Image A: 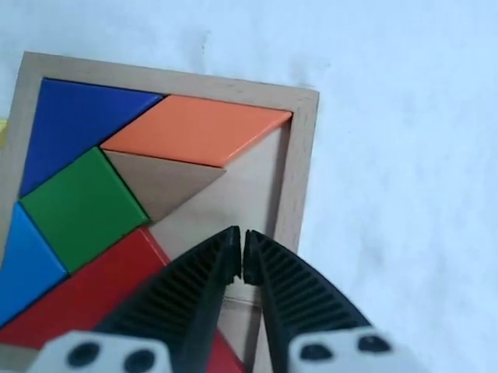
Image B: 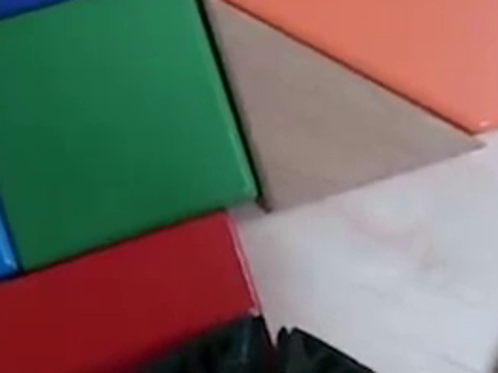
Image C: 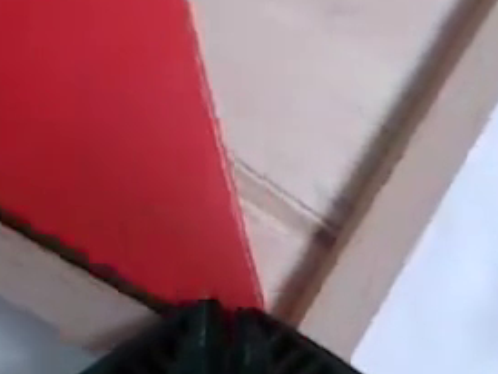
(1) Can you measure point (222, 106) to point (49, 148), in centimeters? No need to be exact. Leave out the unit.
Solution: 3
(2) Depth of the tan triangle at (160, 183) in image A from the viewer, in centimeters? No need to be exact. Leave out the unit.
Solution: 14
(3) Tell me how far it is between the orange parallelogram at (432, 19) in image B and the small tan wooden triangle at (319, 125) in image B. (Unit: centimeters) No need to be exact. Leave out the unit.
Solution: 3
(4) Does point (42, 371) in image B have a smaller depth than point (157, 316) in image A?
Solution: no
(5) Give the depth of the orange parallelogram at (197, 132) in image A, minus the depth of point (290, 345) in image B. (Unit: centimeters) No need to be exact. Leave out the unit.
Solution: 2
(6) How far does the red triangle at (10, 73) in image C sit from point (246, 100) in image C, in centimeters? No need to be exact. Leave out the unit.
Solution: 4
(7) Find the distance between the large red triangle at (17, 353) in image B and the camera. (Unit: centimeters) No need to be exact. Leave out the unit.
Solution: 14
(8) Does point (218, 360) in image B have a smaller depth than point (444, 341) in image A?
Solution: yes
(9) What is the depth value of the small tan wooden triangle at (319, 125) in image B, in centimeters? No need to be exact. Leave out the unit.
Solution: 14
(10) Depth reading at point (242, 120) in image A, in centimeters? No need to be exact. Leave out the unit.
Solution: 15
